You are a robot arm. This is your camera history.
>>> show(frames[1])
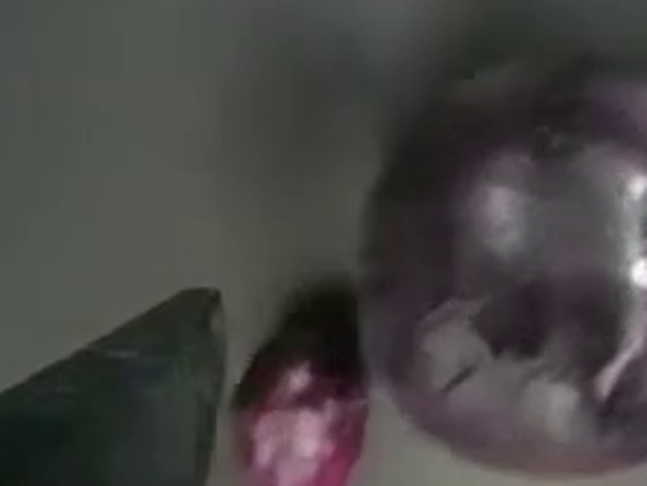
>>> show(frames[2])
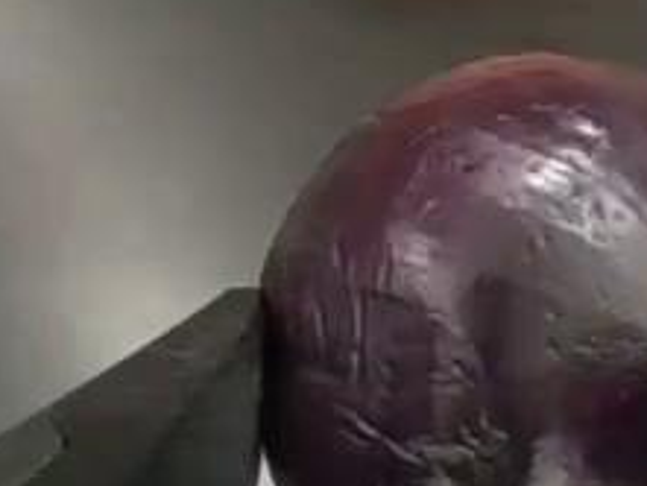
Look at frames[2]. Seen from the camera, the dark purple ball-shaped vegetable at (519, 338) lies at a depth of nine centimetres.
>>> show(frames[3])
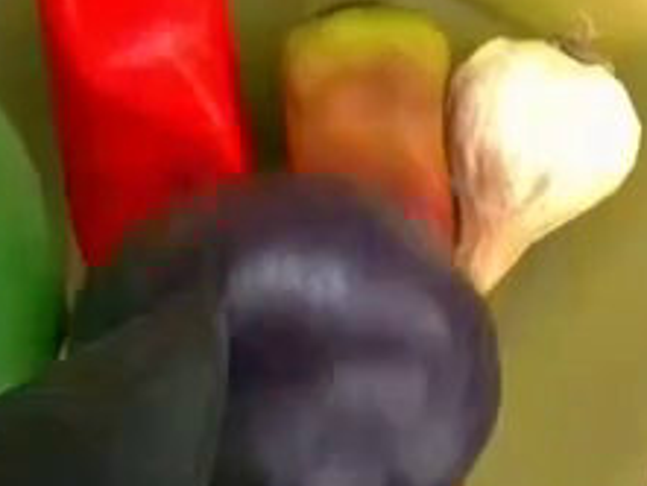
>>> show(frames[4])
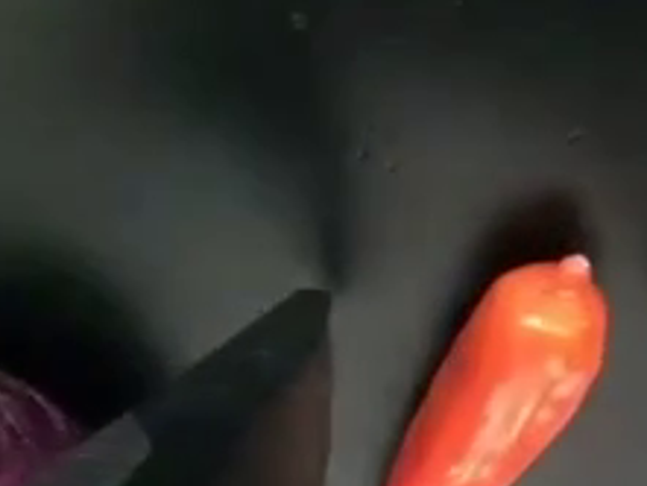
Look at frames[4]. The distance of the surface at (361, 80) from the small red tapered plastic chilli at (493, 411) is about four centimetres.
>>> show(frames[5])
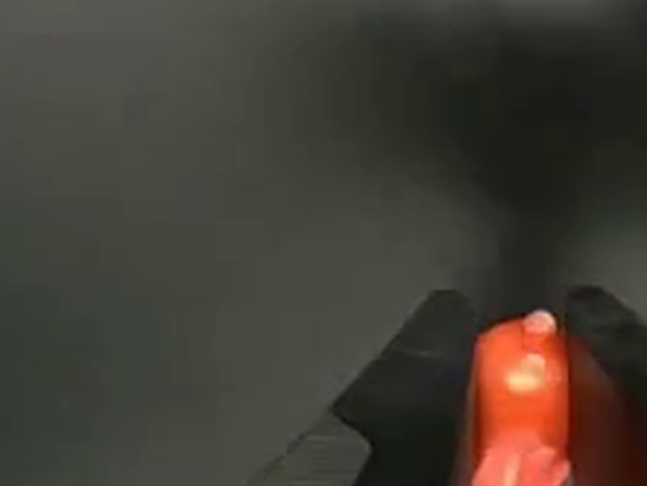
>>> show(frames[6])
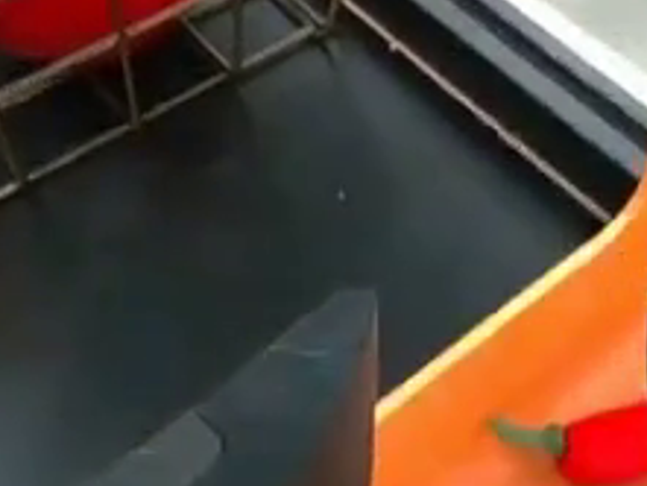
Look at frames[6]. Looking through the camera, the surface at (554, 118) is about twenty-one centimetres away.
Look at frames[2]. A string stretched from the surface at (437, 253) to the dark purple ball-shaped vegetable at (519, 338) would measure one centimetre.
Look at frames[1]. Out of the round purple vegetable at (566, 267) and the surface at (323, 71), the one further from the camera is the surface at (323, 71).
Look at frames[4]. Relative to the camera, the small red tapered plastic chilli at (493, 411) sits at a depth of ten centimetres.
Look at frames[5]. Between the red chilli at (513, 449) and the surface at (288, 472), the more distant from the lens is the red chilli at (513, 449).
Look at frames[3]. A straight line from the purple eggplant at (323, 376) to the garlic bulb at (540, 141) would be eight centimetres long.
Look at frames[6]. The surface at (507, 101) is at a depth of twenty-two centimetres.
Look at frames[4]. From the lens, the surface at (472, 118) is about ten centimetres away.
